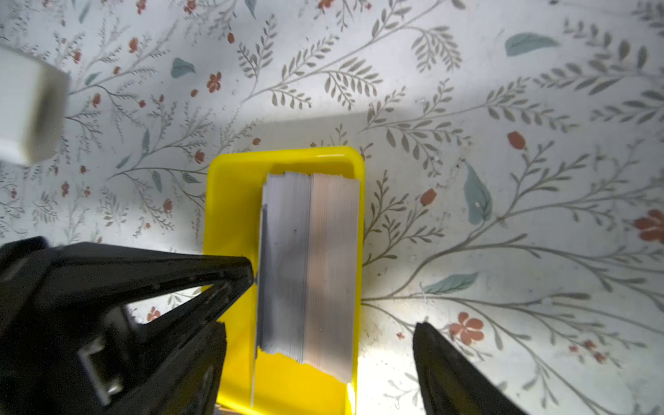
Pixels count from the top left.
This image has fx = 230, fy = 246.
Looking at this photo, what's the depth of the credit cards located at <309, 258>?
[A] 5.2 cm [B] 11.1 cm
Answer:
[B] 11.1 cm
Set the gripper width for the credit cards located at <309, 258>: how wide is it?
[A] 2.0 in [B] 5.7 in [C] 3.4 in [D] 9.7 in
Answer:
[A] 2.0 in
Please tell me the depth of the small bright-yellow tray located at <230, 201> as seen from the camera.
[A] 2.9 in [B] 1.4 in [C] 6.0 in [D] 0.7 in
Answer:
[C] 6.0 in
